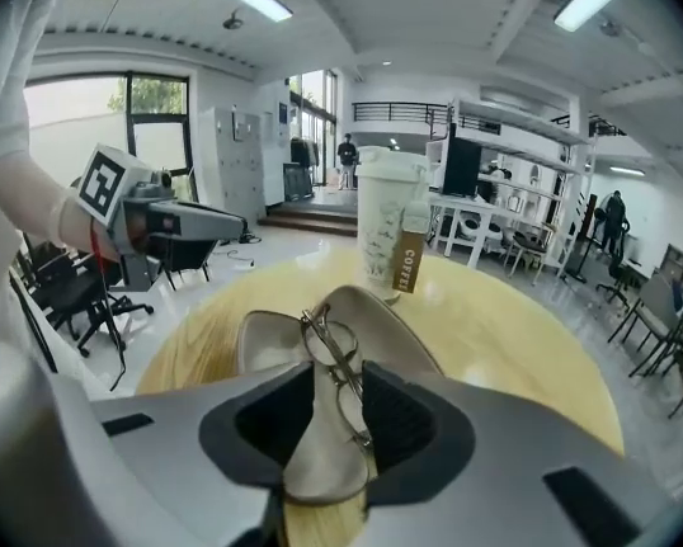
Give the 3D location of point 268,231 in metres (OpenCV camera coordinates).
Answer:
(-1.134, -0.651, 2.826)

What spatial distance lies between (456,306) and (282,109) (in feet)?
16.22

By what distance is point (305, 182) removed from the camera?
4.11m

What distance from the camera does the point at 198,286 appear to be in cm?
158.5

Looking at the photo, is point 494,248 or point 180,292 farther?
point 494,248

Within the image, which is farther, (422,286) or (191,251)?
(422,286)

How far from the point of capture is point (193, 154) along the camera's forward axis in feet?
7.04

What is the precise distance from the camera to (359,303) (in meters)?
0.19

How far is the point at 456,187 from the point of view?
1.42 metres

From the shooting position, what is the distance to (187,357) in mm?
167

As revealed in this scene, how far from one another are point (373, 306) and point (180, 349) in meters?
0.22

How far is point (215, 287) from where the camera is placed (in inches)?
62.25

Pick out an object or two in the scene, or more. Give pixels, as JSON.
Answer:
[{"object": "case", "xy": [377, 324]}]

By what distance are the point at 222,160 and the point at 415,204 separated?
300.8 centimetres

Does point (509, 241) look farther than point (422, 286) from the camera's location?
Yes

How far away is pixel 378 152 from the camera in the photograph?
0.17 m

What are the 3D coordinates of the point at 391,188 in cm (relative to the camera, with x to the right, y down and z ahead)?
(4.9, -8.2, 17.2)

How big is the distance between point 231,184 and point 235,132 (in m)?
0.78
